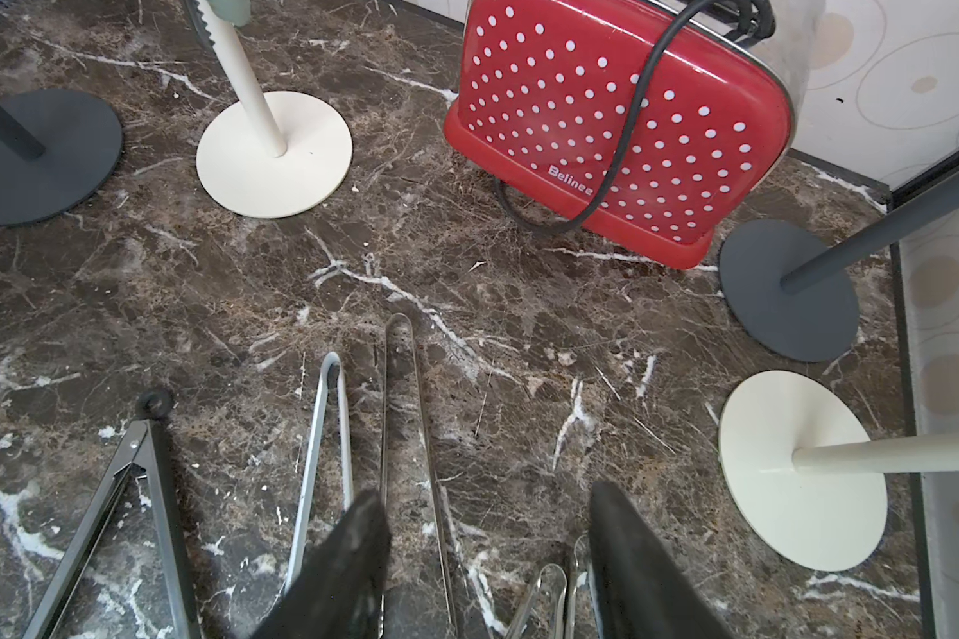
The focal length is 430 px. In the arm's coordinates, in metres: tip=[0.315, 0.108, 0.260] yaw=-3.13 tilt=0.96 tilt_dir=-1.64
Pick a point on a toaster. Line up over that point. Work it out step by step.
Toaster: pixel (646, 163)
Spot straight below the gripper: (449, 508)
Offset right in the image ≈ 0.134 m
Offset up in the image ≈ 0.217 m
Image right, in the arm's axes = (cos(yaw), sin(yaw)) = (cos(-3.13), sin(-3.13)) = (-1.000, -0.012)
Image up, in the arm's axes = (-sin(yaw), cos(yaw)) = (0.012, -1.000)
Move = offset right × image right + offset up × image up = 0.134 × (-1.000, -0.012) + 0.217 × (0.012, -1.000) = (-0.131, -0.219) m
New position = tip + move = (0.315, 0.108) + (-0.131, -0.219) = (0.184, -0.111) m
Distance to move = √((-0.131)² + (-0.219)²) = 0.255 m
Lined up to begin with (within 0.02 m)? 0.255 ≥ 0.02, so no
